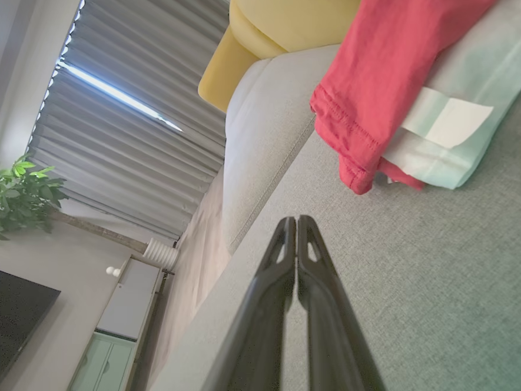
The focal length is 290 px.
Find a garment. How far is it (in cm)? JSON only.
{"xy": [425, 3], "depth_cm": 16.7}
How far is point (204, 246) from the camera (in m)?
2.51
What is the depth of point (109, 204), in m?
3.74
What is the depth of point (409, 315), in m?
0.15
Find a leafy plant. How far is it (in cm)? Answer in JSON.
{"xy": [22, 195], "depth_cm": 263.8}
